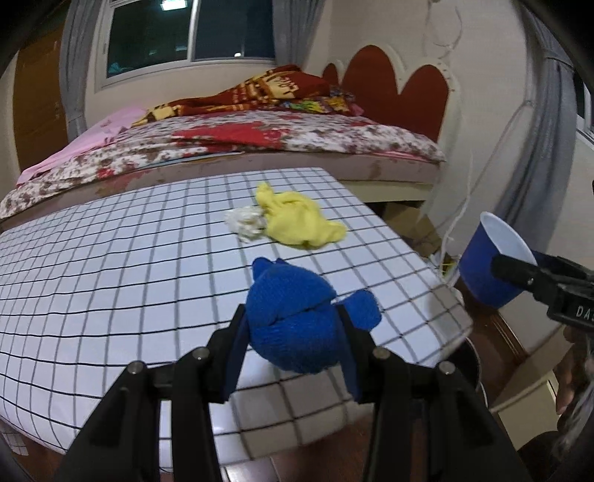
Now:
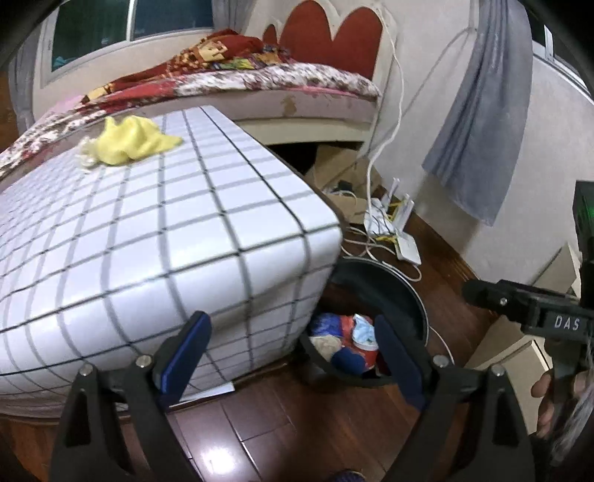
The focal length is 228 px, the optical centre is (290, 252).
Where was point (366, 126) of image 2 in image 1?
[429, 187]
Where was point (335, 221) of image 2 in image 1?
[471, 323]
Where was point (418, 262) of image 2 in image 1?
hidden
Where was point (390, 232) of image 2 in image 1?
hidden
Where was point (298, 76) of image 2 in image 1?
[384, 141]
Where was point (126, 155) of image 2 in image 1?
[306, 242]
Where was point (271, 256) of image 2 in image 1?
[451, 347]
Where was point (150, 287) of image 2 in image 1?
hidden
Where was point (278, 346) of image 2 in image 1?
hidden
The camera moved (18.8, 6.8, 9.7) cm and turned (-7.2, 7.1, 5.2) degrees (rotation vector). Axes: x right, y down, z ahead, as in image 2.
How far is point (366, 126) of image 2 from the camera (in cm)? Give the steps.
Same point in image 1: (429, 187)
Lens distortion: too large to triangulate
Estimated depth ~ 85.2 cm
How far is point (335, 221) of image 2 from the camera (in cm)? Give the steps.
Same point in image 1: (471, 323)
Lens distortion: too large to triangulate
Estimated depth ~ 16.6 cm
